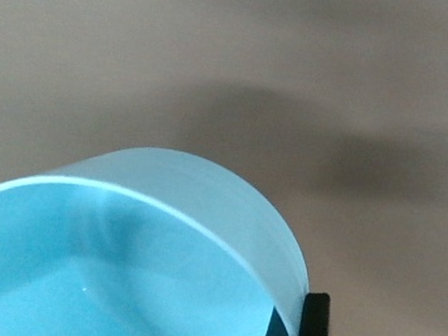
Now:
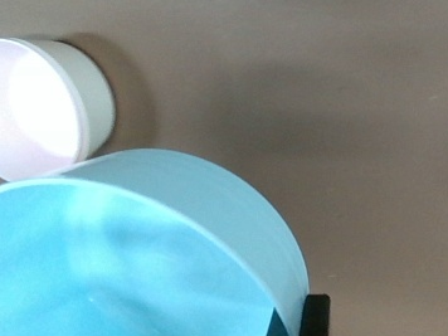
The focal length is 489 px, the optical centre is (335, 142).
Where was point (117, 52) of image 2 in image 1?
out of view
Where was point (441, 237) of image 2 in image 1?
out of view
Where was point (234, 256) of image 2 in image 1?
moved
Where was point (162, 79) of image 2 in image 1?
out of view
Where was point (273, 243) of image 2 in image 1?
moved
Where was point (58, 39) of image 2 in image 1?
out of view
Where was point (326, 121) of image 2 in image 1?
out of view
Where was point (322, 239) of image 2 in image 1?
out of view
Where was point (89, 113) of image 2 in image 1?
out of view
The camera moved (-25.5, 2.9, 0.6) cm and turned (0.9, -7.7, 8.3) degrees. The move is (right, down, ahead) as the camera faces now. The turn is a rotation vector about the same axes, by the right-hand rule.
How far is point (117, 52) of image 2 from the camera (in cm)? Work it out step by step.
Match in image 1: out of view, so can't triangulate
Depth ≈ 39.0 cm
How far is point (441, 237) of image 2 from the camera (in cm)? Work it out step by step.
Match in image 1: out of view, so can't triangulate
Depth ≈ 35.8 cm
